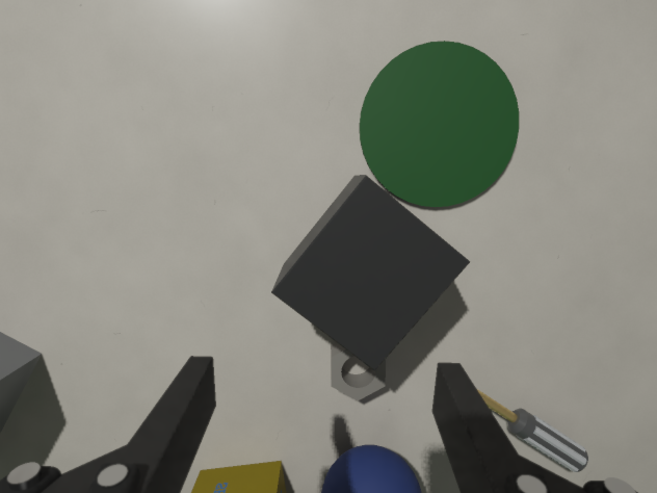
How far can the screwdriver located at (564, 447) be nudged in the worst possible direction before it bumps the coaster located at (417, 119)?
3.9 in
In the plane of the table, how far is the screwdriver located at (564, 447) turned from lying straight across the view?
34°
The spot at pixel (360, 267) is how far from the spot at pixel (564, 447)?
7.4 in
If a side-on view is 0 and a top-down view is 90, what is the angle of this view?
80°
